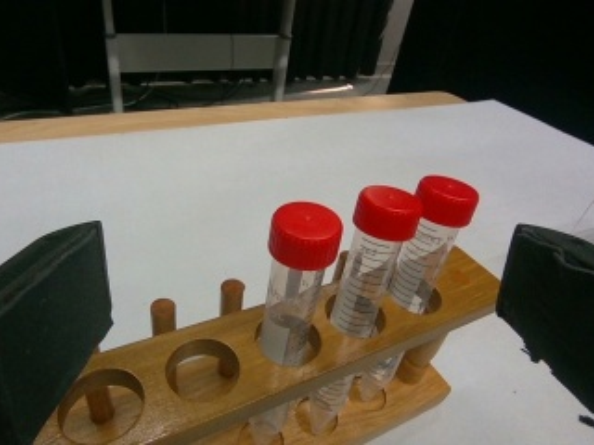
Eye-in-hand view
If I'm looking through this camera, how far away is the wooden rack seen at (262,371)?
12.6 cm
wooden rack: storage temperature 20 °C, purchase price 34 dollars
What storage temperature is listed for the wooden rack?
The listed storage temperature for the wooden rack is 20 °C.
How far into the scene is pixel (69,405), counting from the camera?
10.8 cm
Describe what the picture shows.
Three clear plastic tubes with red screw caps stand in a wooden rack on a white-covered table, with dark gripper fingers at either side.
Between pixel (320,180) and the wooden rack seen at (262,371), what's the distance?
28.9 cm
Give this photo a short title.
Red-capped tubes in a wooden rack
